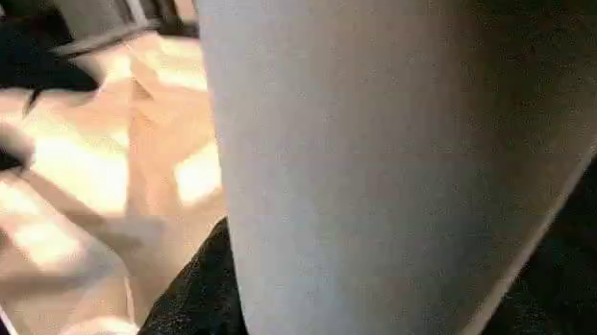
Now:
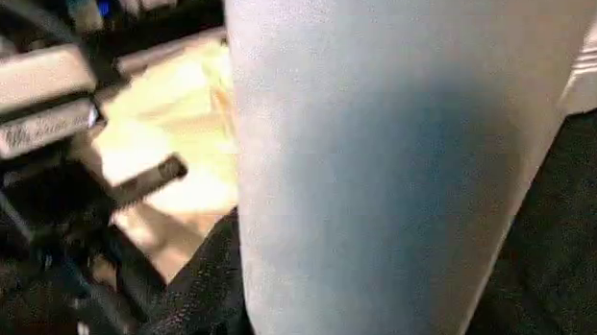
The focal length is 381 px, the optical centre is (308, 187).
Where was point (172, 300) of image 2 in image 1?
on the gripper
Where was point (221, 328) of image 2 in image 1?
on the gripper
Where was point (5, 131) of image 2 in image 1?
out of view
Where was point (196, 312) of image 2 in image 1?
on the gripper
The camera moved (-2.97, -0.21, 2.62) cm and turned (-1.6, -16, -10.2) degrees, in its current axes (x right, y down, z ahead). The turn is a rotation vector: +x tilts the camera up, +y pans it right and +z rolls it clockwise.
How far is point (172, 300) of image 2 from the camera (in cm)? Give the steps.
In image 1: it moves with the camera, so can't triangulate
Depth ≈ 7.0 cm
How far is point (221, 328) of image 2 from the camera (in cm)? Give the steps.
In image 1: it moves with the camera, so can't triangulate
Depth ≈ 6.6 cm
